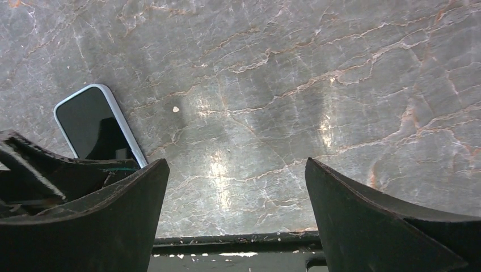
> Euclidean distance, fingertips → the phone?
0.212 m
